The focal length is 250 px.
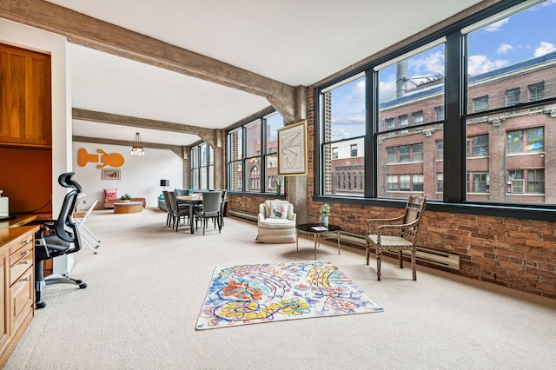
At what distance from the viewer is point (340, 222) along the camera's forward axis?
4.80m

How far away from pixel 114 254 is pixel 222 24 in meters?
3.88

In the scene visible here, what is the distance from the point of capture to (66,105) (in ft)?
9.96

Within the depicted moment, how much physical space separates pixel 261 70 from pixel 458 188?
3858 mm

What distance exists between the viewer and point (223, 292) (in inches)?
104

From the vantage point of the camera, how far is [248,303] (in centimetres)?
240

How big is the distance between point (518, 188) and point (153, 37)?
5218 mm

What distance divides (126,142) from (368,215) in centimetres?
1169

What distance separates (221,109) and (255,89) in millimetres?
2426

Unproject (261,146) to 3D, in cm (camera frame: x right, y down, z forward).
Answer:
(-49, -117, 755)

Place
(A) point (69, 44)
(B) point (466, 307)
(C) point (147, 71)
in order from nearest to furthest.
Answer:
1. (B) point (466, 307)
2. (A) point (69, 44)
3. (C) point (147, 71)

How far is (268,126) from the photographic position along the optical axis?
7480 mm

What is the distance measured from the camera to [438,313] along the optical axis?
2.22 meters

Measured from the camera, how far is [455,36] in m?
3.27

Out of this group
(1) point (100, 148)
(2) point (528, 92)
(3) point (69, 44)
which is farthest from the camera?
(1) point (100, 148)

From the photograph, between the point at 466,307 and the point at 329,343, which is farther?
the point at 466,307

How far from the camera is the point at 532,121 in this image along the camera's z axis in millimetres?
2740

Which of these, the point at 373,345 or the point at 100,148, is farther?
the point at 100,148

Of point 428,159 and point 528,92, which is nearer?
point 528,92

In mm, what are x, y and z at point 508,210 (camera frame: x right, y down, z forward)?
(2516, 280, 2715)

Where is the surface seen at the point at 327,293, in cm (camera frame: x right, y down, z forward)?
(53, 114, 263)

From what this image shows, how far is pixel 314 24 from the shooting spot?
11.1ft

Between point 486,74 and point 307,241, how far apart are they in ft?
12.2
